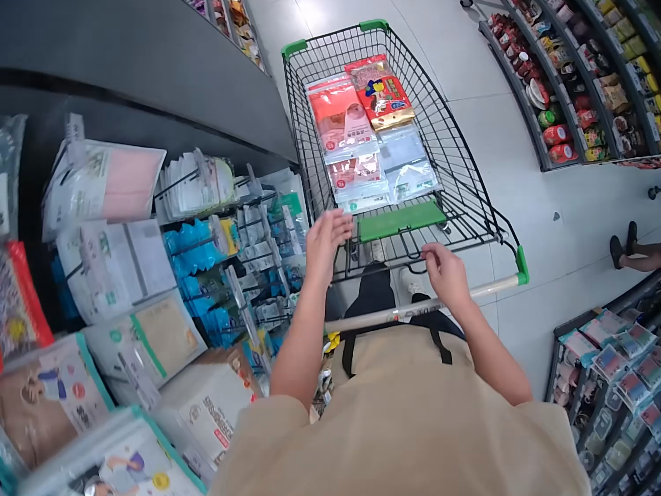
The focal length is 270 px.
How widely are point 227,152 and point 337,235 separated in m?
0.505

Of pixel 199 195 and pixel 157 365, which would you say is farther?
pixel 199 195

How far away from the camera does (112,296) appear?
0.388 meters

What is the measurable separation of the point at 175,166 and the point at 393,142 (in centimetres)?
74.4

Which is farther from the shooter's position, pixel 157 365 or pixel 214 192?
pixel 214 192

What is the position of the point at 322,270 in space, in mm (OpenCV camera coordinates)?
(-15, 42, 501)

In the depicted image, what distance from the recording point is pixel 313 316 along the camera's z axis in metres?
0.486

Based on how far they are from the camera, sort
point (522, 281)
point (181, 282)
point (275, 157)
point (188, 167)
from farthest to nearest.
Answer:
1. point (275, 157)
2. point (181, 282)
3. point (188, 167)
4. point (522, 281)

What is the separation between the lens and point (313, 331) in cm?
47.8

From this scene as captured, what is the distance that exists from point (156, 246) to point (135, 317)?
0.582ft

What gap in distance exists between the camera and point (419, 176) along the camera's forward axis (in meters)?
0.958

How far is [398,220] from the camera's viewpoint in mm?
826

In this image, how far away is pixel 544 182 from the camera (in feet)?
4.133

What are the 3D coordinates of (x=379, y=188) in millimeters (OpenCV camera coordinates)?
(186, -224, 996)

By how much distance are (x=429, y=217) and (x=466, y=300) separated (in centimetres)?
38.1

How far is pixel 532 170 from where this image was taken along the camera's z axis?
1286 mm

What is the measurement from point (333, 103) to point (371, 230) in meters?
0.498

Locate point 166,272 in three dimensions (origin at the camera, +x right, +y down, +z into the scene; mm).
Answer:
(-385, 55, 550)

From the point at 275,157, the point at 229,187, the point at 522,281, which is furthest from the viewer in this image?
the point at 275,157

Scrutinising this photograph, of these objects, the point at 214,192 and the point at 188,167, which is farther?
the point at 214,192

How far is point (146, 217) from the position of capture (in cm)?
56.7

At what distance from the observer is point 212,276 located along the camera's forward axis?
810mm

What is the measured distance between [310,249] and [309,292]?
8.1 centimetres
